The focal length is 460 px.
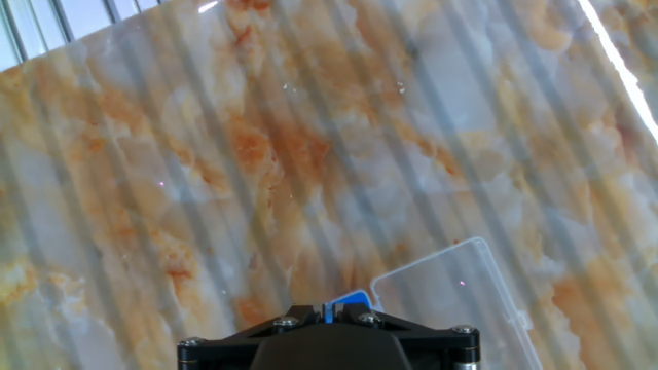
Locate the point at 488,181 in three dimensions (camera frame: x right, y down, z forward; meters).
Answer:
(0.115, -0.008, 0.343)

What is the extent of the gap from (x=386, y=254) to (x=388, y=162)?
68 millimetres

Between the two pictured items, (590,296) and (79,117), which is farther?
(79,117)

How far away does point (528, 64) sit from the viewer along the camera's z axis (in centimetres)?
35.1

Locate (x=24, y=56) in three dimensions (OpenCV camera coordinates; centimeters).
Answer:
(-24.6, -10.8, 36.9)

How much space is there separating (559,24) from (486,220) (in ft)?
0.526

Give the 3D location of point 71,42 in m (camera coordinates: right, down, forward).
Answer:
(-0.207, -0.118, 0.368)

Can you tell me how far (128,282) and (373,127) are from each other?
0.216 metres

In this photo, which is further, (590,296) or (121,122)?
(121,122)

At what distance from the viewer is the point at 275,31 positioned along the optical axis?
1.189 ft

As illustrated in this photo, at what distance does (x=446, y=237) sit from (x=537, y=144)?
0.317 feet

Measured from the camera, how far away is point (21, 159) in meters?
0.359

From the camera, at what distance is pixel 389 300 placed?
335 mm

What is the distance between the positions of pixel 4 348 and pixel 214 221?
7.16 inches

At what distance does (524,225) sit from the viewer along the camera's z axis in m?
0.338

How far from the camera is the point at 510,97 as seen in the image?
0.349 meters

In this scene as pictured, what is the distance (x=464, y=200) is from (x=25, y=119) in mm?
343

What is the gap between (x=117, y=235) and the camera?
35.0cm

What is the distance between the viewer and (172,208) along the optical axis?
1.149ft

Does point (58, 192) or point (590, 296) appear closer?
point (590, 296)

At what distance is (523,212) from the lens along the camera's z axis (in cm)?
33.9
